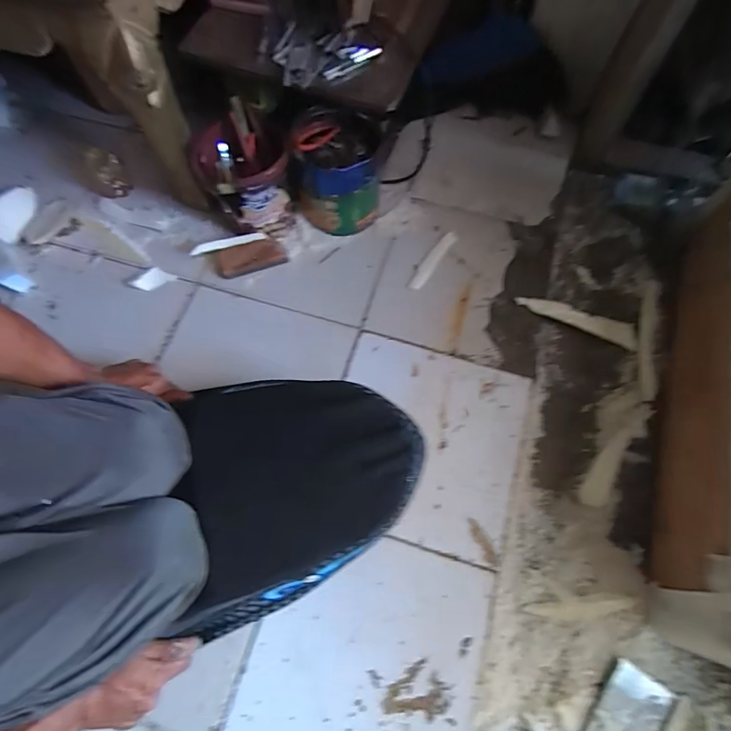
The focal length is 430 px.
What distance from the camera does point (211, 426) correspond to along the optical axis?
530 millimetres

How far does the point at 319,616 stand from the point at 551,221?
754 mm

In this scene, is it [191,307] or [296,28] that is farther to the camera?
[191,307]

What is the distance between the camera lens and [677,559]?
0.532 metres

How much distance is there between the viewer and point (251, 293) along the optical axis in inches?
29.06

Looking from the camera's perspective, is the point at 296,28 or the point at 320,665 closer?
the point at 320,665

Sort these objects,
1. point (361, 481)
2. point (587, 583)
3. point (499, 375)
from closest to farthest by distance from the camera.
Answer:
1. point (361, 481)
2. point (587, 583)
3. point (499, 375)

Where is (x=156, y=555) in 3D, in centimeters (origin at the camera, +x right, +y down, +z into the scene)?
(-20.0, 18.2, 41.2)

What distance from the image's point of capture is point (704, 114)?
770 mm

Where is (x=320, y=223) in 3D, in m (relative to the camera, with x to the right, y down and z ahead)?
(-0.081, -0.253, 0.770)

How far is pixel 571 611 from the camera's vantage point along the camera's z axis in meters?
0.571

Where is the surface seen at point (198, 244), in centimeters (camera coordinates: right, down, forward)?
(-28.7, -20.9, 74.0)

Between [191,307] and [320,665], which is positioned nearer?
[320,665]

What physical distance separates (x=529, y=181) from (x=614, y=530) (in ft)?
2.056

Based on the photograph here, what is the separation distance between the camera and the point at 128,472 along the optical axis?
0.442m

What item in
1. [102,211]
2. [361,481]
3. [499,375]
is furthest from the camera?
[102,211]

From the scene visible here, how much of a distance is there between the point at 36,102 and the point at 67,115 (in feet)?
0.230

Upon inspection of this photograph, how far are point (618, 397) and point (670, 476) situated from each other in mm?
142

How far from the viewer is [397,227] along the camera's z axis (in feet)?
2.562

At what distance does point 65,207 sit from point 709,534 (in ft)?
3.614

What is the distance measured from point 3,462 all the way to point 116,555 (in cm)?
14.1

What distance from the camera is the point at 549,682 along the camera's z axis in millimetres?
544

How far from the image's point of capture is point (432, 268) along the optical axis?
2.476ft
